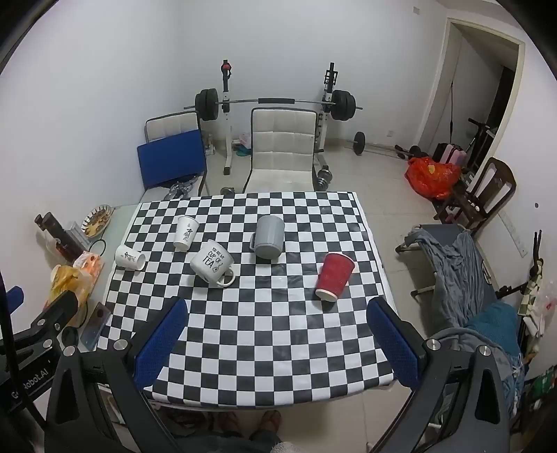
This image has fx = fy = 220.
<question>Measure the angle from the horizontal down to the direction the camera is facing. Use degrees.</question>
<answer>50</answer>
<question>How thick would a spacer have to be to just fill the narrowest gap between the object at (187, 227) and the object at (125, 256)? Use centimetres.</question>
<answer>11.2</answer>
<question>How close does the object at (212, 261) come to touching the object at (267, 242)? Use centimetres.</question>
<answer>6.5</answer>
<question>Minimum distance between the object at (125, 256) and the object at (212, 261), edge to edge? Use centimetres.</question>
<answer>19.9</answer>
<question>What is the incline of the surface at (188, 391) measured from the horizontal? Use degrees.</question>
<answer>0</answer>
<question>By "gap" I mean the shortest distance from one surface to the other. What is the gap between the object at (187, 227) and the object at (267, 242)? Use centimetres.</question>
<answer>18.6</answer>
